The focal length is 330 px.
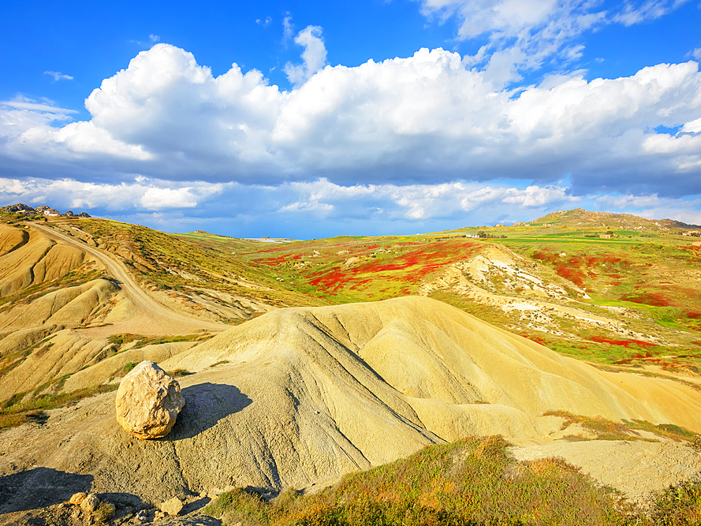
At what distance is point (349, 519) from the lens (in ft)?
47.1

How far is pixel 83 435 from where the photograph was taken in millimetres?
17787

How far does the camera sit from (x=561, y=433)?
103ft

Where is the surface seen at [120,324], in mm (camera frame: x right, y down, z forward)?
(-36830, 10018, 52608)

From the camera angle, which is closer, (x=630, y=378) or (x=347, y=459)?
(x=347, y=459)

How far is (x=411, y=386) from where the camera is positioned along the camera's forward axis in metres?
33.3

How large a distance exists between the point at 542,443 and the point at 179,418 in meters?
29.4

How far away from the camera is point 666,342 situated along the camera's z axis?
2765 inches

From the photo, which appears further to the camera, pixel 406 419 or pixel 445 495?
pixel 406 419

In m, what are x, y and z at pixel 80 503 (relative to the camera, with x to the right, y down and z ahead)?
(-11.86, 10.59, 14.37)

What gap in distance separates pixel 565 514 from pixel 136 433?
69.2ft

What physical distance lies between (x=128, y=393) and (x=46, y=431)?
5.86 metres

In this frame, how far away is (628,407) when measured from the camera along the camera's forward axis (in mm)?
41199

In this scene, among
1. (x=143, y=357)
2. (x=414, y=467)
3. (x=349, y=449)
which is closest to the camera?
(x=414, y=467)

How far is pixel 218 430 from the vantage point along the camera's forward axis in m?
20.2

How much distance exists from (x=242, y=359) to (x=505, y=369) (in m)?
29.8

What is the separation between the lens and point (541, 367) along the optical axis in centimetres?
4206

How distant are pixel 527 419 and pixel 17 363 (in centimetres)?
5936

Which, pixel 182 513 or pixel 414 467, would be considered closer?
pixel 182 513

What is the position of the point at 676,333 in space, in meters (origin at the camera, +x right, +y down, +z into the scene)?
(70.77, 15.68, 73.45)

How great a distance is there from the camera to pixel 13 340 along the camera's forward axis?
46.9 meters

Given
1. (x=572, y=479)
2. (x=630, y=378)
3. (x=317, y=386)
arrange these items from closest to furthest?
(x=572, y=479) < (x=317, y=386) < (x=630, y=378)

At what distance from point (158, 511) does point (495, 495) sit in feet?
52.6
